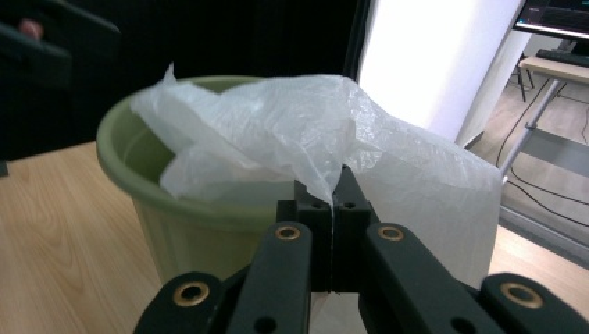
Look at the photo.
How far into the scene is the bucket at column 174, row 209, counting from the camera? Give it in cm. About 15.4 cm from the camera.
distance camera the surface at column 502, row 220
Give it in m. Roughly 1.541 m.
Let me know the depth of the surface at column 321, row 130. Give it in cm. 11.9 cm from the camera.
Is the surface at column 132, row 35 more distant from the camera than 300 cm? No
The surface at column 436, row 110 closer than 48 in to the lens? No
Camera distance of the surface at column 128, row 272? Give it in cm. It's 33.3 cm away.
